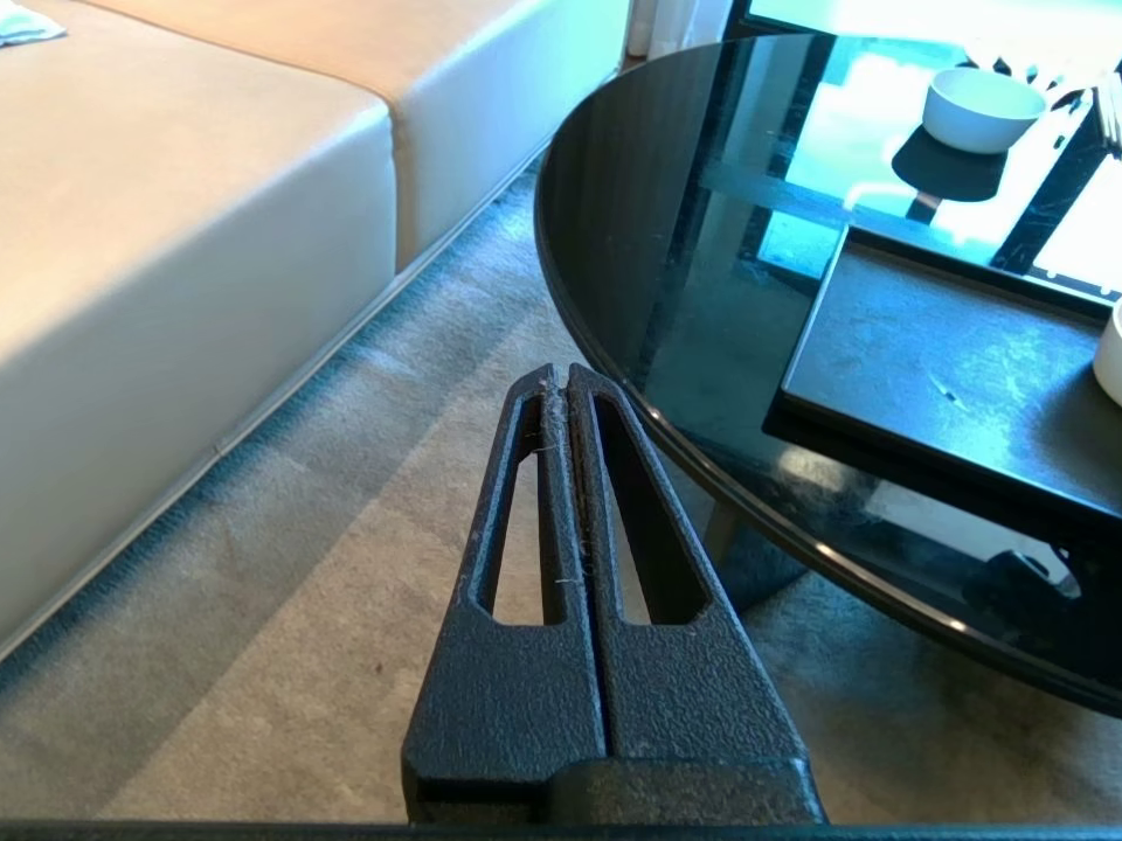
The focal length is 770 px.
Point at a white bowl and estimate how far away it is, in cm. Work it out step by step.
Location: (982, 109)
Endpoints: (927, 96), (1028, 125)
Size in the image = sqrt((1028 - 927)^2 + (125 - 96)^2) = 105 px
Physical size: about 10.4 cm
Depth = focal length * physical size / size in the image = 770 * 10.4 / 105 = 76.3 cm
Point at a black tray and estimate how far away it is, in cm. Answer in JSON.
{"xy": [941, 393], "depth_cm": 54.9}
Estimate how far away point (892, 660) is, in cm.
89.4
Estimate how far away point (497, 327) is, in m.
1.29
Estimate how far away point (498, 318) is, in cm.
130.7
